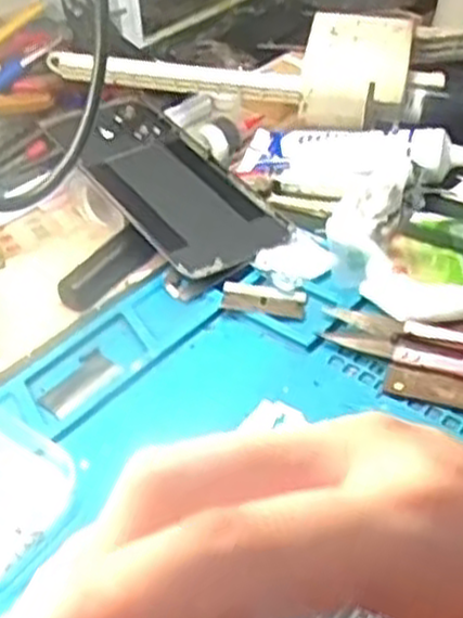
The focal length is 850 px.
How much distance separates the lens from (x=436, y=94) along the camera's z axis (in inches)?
19.48

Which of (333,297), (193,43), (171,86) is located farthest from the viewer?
(193,43)

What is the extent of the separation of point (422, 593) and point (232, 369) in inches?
8.78

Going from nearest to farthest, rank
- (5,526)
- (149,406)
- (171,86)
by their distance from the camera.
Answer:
(5,526), (149,406), (171,86)

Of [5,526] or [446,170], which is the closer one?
[5,526]

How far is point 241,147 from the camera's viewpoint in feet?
1.696

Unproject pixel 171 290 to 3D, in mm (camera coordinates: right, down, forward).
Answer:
(-29, -9, 414)

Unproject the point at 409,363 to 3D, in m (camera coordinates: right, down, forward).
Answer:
(0.075, 0.023, 0.368)

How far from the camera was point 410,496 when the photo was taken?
161mm

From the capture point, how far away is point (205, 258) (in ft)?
1.378

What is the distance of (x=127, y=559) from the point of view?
0.478 feet

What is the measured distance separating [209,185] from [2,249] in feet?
0.389

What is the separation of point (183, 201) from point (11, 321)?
0.110m

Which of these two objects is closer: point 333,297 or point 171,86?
point 333,297

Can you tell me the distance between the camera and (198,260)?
1.377 feet

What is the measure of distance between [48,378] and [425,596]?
0.244 metres

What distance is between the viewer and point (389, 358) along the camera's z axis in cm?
37.4

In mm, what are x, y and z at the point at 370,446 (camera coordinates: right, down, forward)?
(29, 29, 179)

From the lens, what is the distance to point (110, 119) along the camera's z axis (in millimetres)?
497

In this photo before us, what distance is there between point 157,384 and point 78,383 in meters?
0.037

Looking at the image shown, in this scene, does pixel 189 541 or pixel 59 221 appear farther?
pixel 59 221

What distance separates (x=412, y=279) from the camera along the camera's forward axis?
401 millimetres

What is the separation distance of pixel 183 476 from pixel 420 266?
259 millimetres
